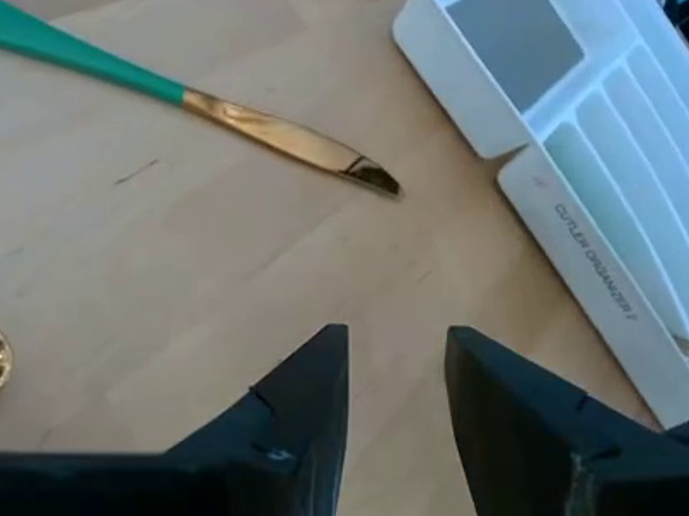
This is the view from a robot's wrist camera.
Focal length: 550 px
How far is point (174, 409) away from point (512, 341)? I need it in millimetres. about 204 mm
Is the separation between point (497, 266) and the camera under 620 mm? yep
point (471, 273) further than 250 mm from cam yep
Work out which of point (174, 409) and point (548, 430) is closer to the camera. point (548, 430)
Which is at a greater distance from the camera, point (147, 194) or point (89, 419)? point (147, 194)
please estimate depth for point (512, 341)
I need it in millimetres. about 330 mm
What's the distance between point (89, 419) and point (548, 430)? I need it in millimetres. about 176 mm
